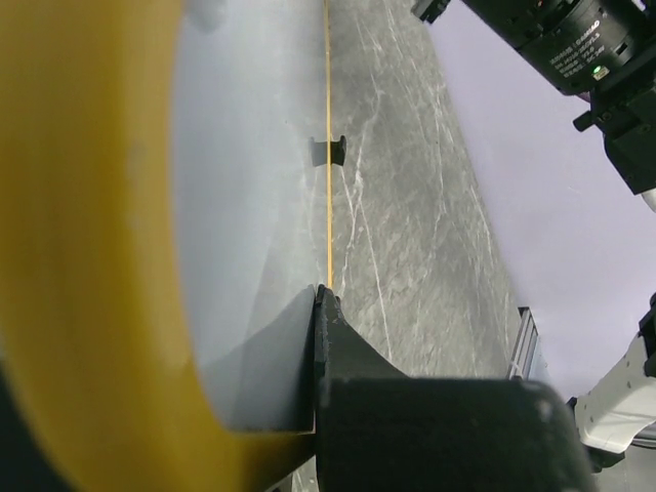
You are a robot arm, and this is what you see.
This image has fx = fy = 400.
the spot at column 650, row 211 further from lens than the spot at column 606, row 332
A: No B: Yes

A

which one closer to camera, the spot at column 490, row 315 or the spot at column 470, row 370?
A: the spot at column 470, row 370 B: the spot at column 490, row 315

A

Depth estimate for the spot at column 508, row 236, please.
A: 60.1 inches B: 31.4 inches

B

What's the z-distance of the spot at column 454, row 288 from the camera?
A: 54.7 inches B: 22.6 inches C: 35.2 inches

B

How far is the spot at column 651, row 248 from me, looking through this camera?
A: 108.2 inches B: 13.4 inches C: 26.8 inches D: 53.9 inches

C

